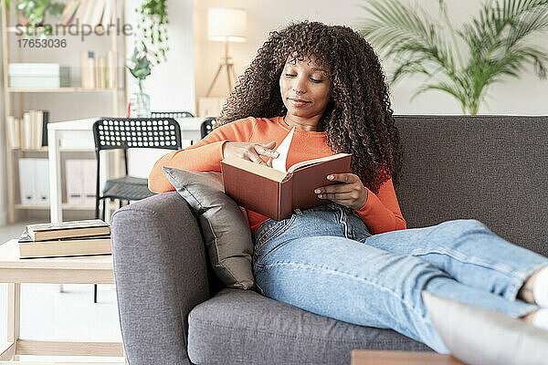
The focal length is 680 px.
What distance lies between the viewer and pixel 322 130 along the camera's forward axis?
204 cm

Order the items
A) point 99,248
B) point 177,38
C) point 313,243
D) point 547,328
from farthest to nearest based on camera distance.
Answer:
point 177,38, point 99,248, point 313,243, point 547,328

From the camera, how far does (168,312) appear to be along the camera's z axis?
4.99 ft

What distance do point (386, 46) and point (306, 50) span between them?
9.26 ft

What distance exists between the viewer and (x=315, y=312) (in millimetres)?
1522

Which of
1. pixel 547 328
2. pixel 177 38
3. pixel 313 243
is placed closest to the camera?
pixel 547 328

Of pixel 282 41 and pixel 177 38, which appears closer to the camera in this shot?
pixel 282 41

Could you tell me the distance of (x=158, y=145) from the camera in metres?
2.98

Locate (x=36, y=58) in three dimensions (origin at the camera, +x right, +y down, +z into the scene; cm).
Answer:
(-174, -91, 498)

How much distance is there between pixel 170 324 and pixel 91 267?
0.37m

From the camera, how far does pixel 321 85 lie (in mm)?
1948

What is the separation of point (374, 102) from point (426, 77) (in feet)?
9.29

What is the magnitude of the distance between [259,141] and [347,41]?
39 cm

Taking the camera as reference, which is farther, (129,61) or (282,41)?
(129,61)

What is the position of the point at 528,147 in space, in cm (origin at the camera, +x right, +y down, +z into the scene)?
(80, -11, 213)

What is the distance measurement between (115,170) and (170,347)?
3.39 metres

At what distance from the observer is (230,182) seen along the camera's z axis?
5.62 feet

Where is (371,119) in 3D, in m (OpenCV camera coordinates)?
(0.29, -0.18, 1.99)

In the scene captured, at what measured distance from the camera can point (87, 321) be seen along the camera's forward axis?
109 inches

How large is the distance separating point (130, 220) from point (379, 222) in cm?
70

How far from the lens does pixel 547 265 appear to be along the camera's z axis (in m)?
1.28

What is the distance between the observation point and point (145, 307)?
1.53 meters

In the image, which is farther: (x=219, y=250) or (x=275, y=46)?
(x=275, y=46)
